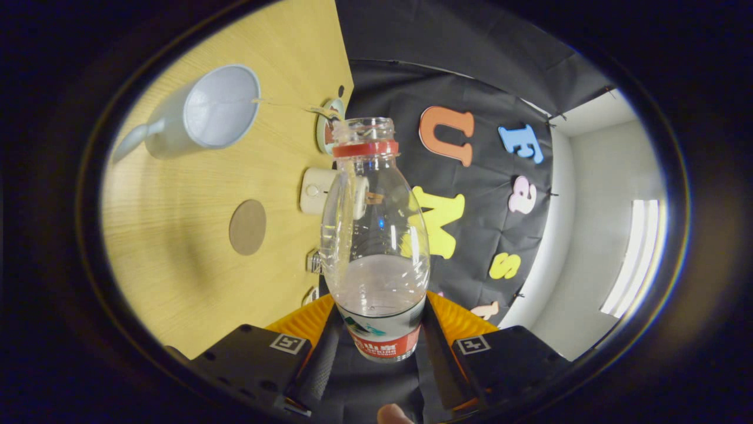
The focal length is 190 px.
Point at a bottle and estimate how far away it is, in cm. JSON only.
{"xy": [375, 239], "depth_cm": 8.9}
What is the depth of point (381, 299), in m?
0.10
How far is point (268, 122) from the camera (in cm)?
26.4
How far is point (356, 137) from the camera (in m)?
0.08
